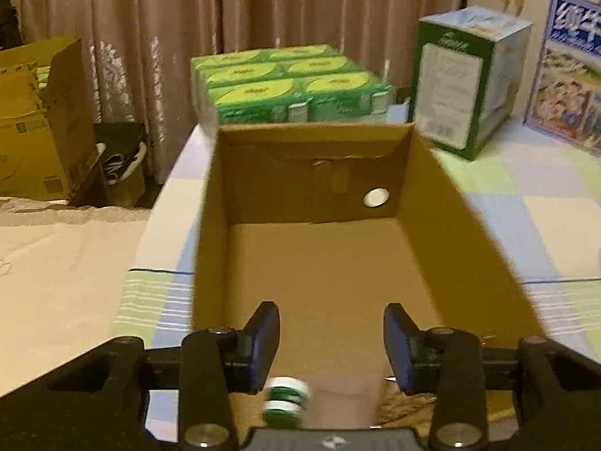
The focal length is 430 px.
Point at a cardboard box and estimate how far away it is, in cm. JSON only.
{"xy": [291, 234], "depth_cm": 49.5}
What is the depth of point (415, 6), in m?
1.451
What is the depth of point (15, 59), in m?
0.936
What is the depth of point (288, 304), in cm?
41.0
